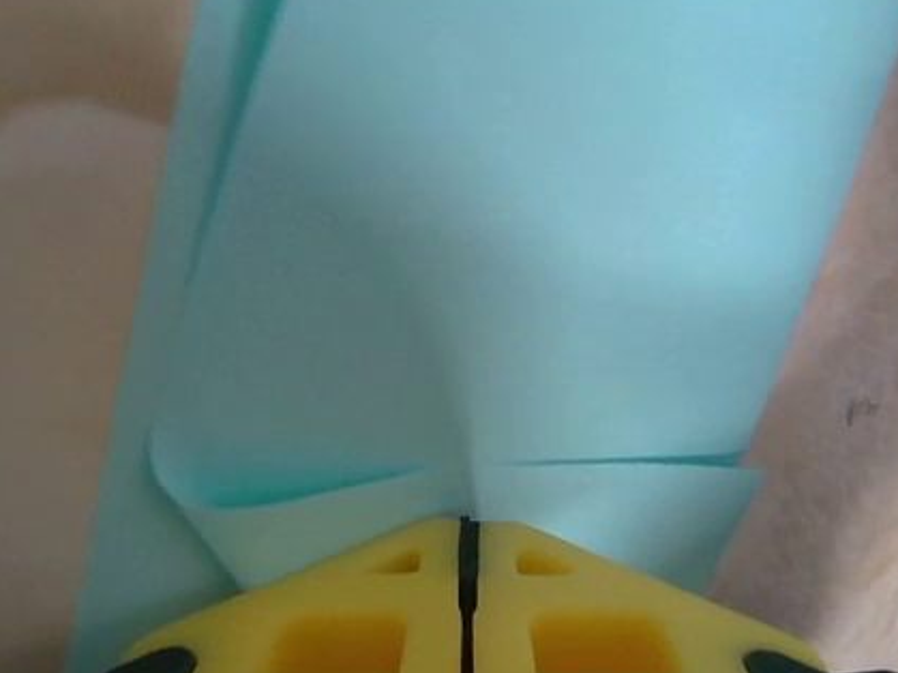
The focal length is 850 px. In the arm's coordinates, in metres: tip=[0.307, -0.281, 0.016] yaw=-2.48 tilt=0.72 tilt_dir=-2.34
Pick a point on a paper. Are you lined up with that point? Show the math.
Paper: at (541, 161)
Going straight down, the gripper lands at: (455, 551)
Gap right in the picture ≈ 0.009 m
Gap up in the picture ≈ 0.044 m
Picture right, in the arm's axes = (cos(yaw), sin(yaw)) = (cos(-2.48), sin(-2.48)) = (-0.789, -0.614)
Picture up, in the arm's axes = (-sin(yaw), cos(yaw)) = (0.614, -0.789)
Move = gap right × picture right + gap up × picture up = 0.009 × (-0.789, -0.614) + 0.044 × (0.614, -0.789) = (0.020, -0.040) m
Goal = tip + move = (0.307, -0.281) + (0.020, -0.040) = (0.327, -0.321) m
Length of the move = √(0.020² + (-0.040)²) = 0.045 m
Lined up (within 0.02 m)? 0.045 ≥ 0.02, so no
